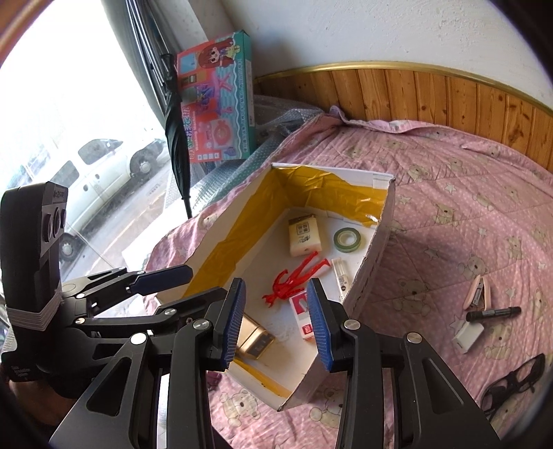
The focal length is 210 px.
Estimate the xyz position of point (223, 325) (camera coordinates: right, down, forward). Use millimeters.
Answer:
(-20, 39, 78)

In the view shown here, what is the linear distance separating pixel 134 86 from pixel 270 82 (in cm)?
72.5

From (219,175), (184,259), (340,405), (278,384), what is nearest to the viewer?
(340,405)

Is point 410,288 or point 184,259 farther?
point 184,259

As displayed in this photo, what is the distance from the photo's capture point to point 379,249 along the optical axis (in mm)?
239

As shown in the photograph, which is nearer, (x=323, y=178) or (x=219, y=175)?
(x=323, y=178)

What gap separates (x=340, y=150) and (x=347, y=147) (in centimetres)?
2.5

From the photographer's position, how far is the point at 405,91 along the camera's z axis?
0.423 m

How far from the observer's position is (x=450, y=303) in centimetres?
21.7

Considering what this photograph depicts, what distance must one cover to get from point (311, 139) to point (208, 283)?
1.696 ft

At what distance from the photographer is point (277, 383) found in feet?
0.767

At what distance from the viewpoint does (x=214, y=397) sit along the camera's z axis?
0.795 ft

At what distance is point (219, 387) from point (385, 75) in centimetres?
81.4

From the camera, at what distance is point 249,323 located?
0.269 meters

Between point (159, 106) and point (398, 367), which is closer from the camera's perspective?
point (398, 367)

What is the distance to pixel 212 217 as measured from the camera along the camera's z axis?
1.639 ft

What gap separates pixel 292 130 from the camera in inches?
25.52

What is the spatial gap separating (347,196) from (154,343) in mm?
341

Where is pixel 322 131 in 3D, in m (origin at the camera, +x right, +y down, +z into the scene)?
(0.152, -0.306, 0.610)

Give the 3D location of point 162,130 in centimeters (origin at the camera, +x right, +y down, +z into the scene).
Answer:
(-59.0, -52.2, 92.6)

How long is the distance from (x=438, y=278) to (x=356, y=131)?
1.686ft

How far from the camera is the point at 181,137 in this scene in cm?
59.9

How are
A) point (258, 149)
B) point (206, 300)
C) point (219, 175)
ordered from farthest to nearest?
point (219, 175), point (258, 149), point (206, 300)
